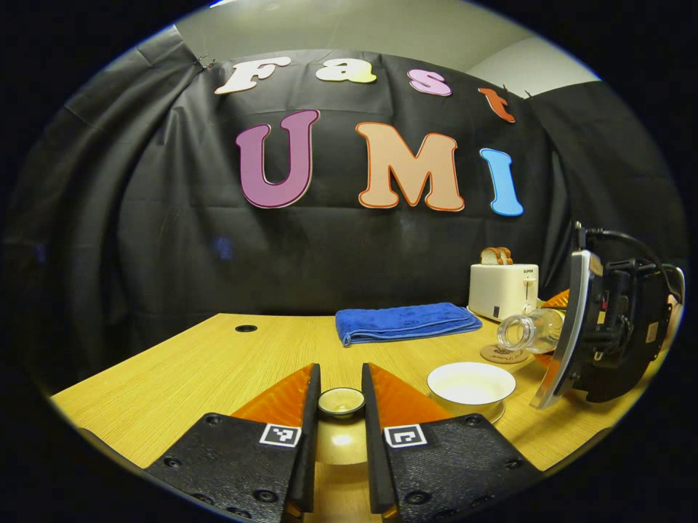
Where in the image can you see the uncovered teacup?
(470, 384)

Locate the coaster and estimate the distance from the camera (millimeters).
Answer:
[503,355], 290 millimeters

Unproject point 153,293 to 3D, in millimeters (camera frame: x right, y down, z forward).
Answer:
(-598, 107, 519)

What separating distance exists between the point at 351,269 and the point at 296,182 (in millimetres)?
301

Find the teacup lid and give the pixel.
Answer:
(341, 401)

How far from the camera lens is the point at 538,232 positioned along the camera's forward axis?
653mm

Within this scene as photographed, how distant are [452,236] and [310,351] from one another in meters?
0.534

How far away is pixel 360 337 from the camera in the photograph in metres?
0.438

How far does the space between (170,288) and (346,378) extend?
597mm

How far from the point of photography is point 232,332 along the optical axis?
0.452m

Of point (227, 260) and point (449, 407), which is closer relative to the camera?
point (449, 407)

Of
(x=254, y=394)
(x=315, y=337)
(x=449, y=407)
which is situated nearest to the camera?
(x=449, y=407)

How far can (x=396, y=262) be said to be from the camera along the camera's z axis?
2.089ft

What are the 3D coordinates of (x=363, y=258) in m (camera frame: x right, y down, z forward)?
(0.039, -0.010, 0.632)

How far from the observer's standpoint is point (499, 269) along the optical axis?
0.486m

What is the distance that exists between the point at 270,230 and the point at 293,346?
14.51 inches

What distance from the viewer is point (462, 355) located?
0.336 meters

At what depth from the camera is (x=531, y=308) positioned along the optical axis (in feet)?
1.374

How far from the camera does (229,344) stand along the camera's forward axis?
37.4 centimetres

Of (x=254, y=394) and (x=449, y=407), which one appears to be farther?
(x=254, y=394)
